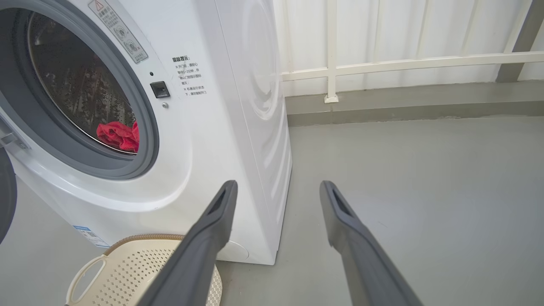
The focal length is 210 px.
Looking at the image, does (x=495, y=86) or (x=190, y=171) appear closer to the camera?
(x=190, y=171)

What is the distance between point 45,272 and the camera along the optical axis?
24.76 inches

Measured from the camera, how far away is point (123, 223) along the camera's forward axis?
1.633ft

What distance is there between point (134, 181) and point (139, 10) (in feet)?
1.03

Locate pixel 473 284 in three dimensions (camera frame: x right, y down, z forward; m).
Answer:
(0.426, 0.238, 0.416)

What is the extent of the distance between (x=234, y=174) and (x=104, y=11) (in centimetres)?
25.2

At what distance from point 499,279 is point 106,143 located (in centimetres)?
90.9

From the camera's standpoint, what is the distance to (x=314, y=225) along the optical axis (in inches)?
23.91

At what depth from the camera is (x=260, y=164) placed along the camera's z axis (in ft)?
1.31

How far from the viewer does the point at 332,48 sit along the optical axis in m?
0.96

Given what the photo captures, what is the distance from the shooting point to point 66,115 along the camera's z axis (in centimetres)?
44.9

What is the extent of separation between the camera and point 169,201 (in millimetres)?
409

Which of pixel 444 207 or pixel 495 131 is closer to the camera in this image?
pixel 444 207

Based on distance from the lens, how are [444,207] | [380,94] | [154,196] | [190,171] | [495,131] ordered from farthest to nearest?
[380,94], [495,131], [444,207], [154,196], [190,171]

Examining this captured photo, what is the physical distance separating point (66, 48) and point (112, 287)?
60.4 cm

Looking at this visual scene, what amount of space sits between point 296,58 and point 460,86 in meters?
0.84

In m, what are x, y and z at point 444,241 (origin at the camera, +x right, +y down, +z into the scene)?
(0.427, 0.174, 0.501)

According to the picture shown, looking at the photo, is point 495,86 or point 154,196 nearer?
point 154,196

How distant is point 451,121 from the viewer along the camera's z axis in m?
0.90

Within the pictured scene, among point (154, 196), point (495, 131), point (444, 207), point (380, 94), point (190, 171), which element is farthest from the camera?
point (380, 94)

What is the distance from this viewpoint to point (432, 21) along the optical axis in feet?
2.93

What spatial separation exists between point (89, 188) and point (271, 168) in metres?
0.41

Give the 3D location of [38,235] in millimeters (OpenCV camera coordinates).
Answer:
(-917, 252, 778)
